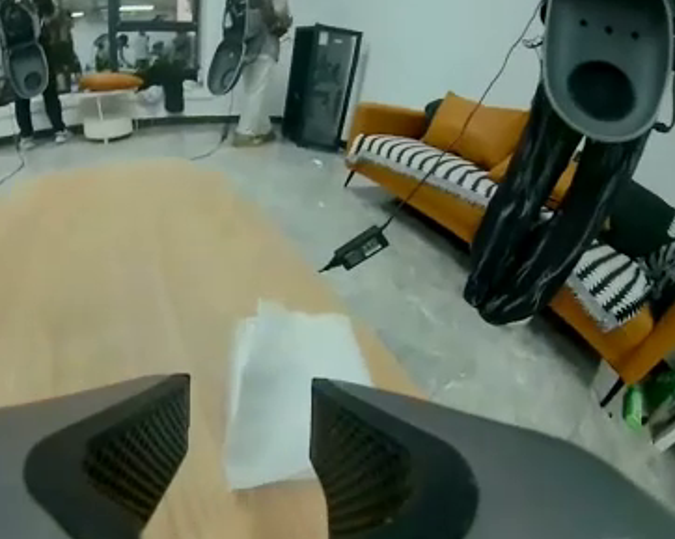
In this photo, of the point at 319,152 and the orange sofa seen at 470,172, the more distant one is the point at 319,152.
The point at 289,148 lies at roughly 7.3 ft from the camera.
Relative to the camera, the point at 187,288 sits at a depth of 0.8 ft.
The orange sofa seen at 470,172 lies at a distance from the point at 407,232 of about 1.4 ft.
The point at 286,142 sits 7.7 ft from the camera.
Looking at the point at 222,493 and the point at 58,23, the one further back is the point at 58,23.
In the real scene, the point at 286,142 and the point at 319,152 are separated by 1.1 ft, point to point.
